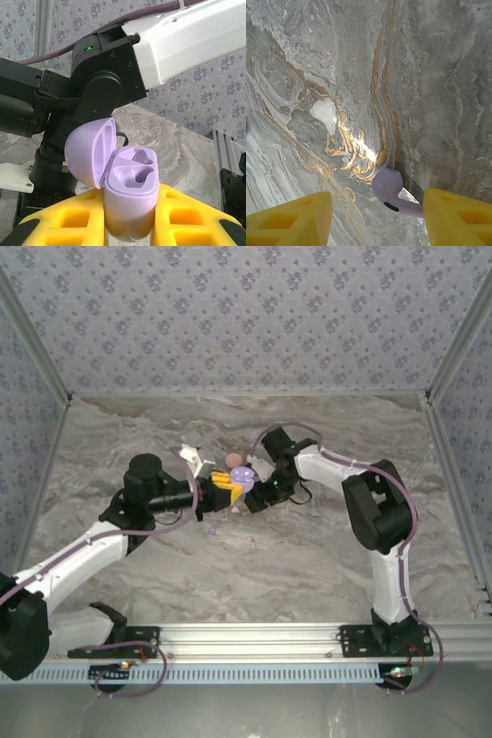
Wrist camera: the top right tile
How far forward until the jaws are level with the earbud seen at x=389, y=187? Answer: 0.7 cm
